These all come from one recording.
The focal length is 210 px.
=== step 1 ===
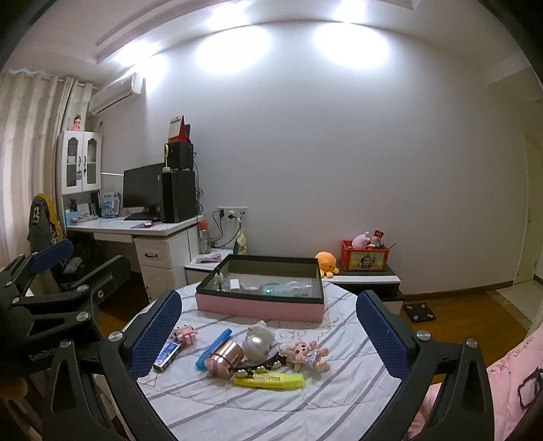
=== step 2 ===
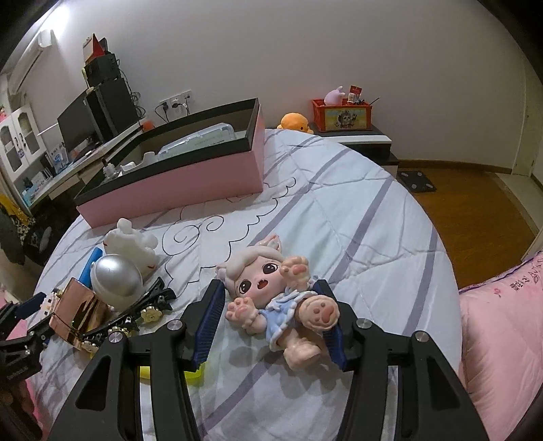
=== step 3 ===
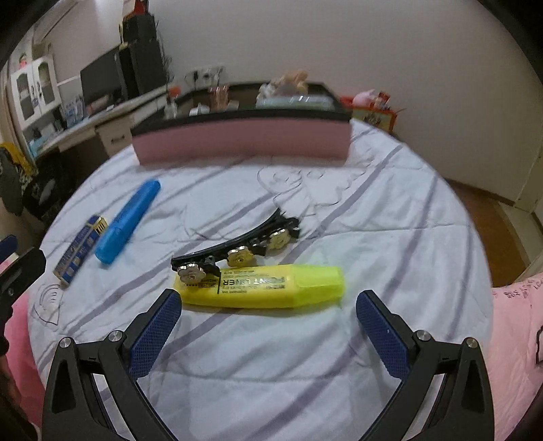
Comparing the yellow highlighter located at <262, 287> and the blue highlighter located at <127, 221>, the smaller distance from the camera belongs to the yellow highlighter.
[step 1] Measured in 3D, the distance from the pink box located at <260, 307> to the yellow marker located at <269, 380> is 17.6cm.
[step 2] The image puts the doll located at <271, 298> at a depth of 9.4cm.
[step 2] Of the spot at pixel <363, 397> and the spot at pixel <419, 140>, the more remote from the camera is the spot at pixel <419, 140>.
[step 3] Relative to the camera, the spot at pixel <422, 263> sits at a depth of 11.9cm.
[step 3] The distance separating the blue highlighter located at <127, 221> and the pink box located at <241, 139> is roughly 14.6cm.
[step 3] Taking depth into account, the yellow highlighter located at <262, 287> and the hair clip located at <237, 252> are 2.4cm apart.
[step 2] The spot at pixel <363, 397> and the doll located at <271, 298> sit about 6.1cm from each other.
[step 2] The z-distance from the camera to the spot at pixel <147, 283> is 15.0cm.
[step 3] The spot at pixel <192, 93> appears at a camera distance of 34.9cm.
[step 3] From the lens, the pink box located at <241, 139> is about 21.6cm away.
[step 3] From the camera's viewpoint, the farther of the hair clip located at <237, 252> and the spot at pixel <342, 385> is the hair clip located at <237, 252>.
